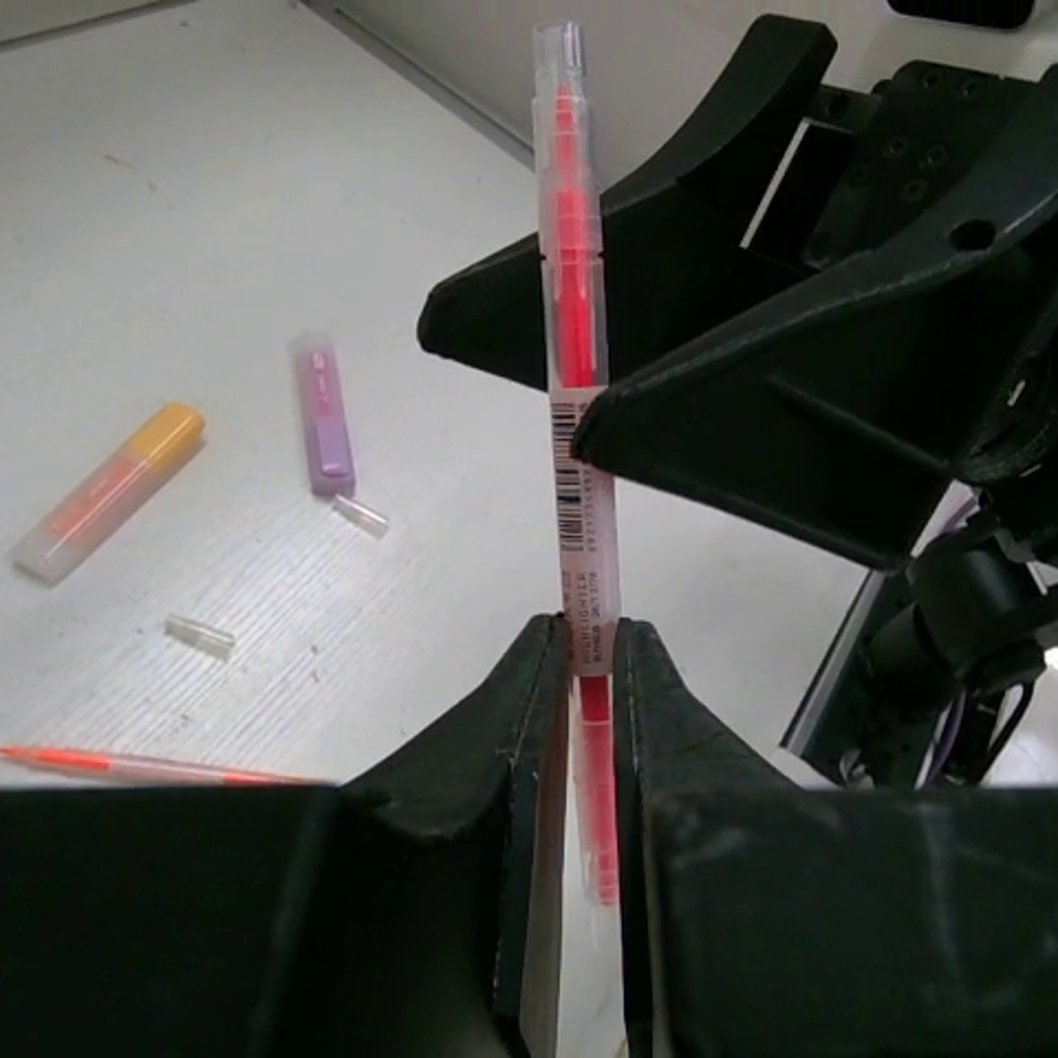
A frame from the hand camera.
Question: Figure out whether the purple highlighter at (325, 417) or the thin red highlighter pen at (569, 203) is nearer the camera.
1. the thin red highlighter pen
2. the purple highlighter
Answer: 1

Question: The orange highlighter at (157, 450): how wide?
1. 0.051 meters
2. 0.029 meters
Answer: 2

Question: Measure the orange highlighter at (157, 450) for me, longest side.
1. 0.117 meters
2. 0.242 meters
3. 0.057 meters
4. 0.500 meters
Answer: 1

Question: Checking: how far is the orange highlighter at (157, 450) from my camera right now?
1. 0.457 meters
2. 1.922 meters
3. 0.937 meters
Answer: 1

